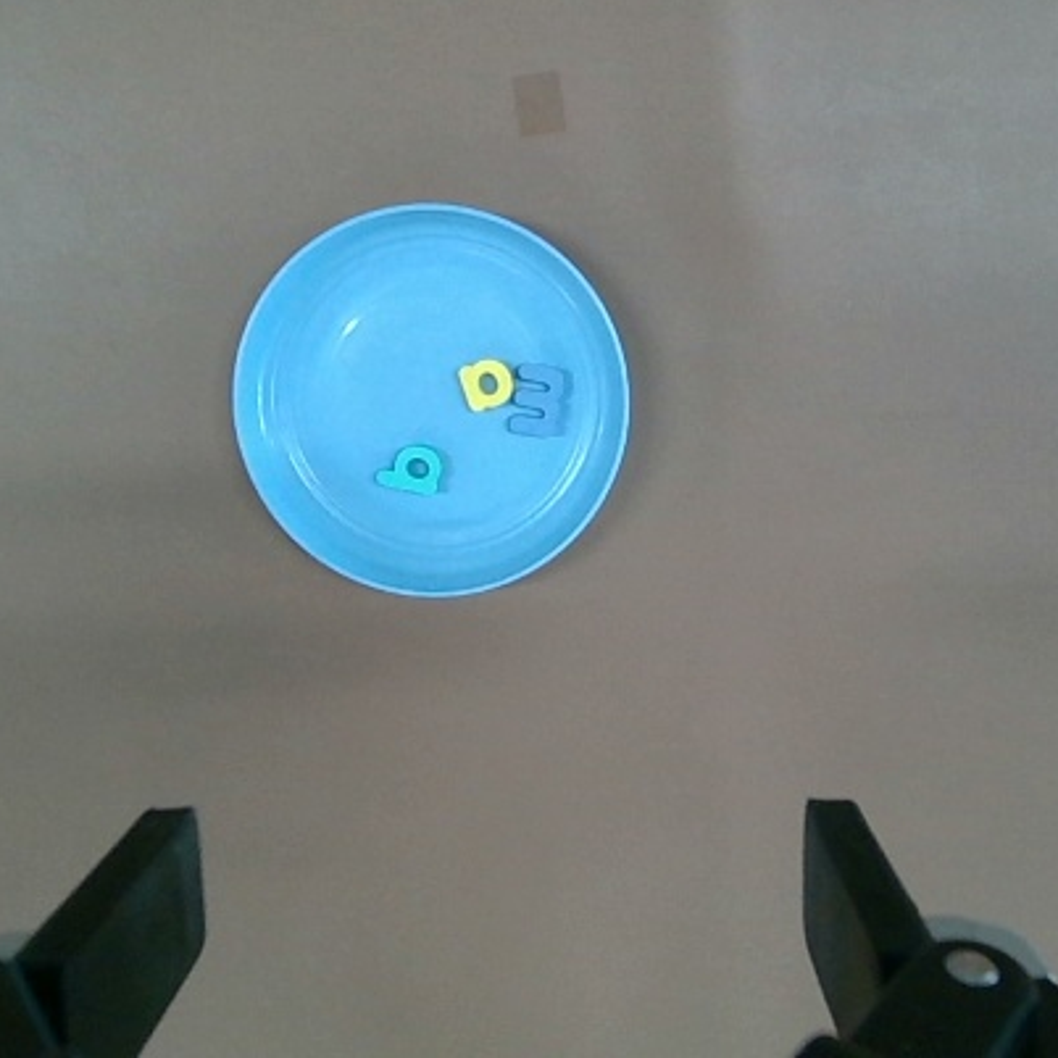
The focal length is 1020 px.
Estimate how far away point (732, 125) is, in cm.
51.5
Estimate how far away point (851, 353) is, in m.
0.532
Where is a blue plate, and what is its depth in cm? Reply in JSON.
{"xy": [432, 367], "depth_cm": 52.8}
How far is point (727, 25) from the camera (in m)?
0.508
